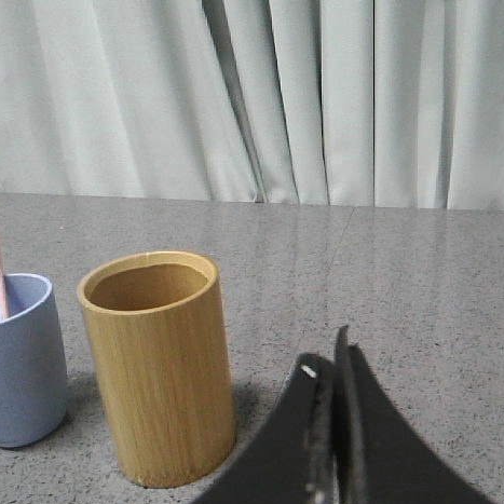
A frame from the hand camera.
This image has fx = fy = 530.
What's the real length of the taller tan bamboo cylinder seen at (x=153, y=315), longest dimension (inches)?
5.9 inches

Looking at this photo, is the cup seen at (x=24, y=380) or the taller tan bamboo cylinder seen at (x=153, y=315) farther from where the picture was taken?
the cup

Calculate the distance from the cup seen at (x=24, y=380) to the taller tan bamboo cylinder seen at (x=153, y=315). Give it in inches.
5.3 inches

